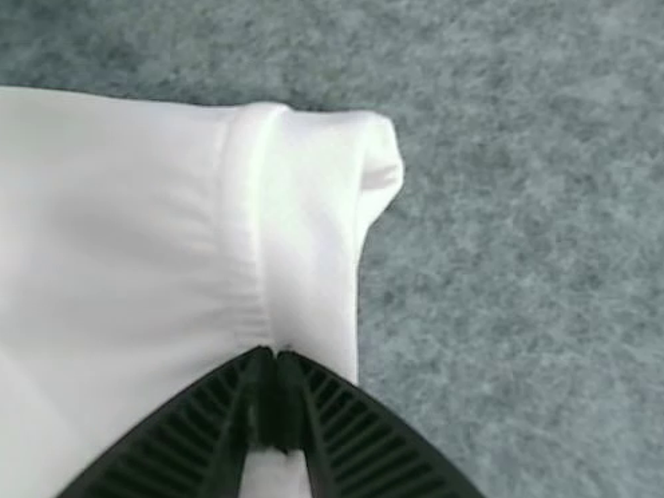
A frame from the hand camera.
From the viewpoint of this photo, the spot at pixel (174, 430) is 0.097 m away.
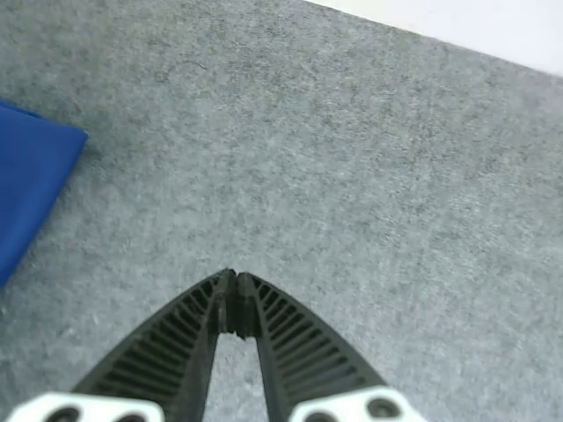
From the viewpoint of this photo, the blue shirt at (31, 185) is 0.250 m away.
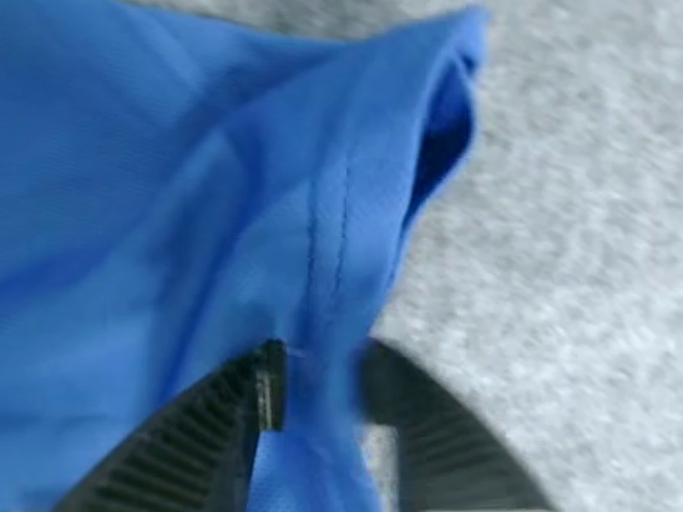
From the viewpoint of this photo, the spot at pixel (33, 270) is 0.143 m away.
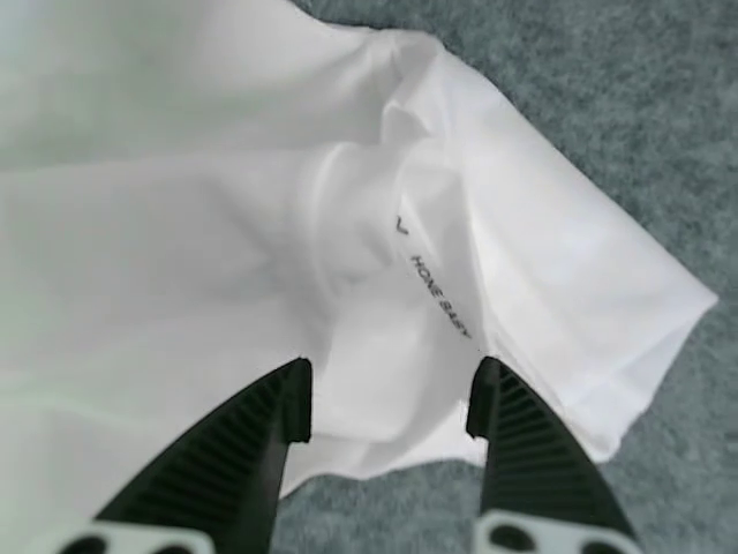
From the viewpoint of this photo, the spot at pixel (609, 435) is 0.164 m away.
